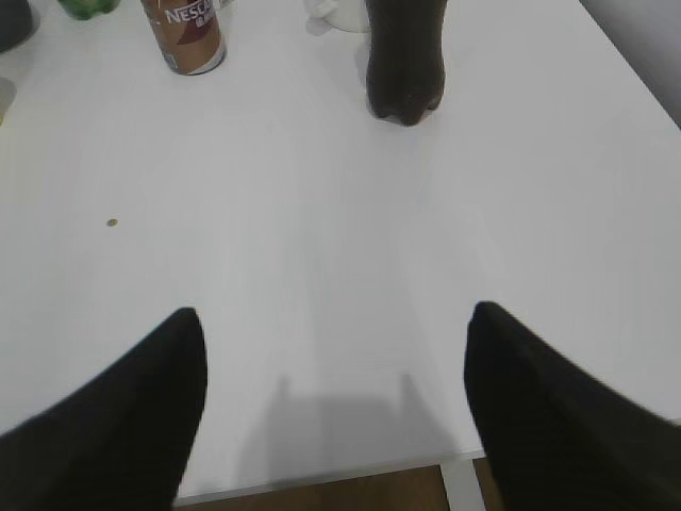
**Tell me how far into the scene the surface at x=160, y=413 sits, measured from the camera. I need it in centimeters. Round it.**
9 centimetres

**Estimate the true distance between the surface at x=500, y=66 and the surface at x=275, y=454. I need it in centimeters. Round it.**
33 centimetres

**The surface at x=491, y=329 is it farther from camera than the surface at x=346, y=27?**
No

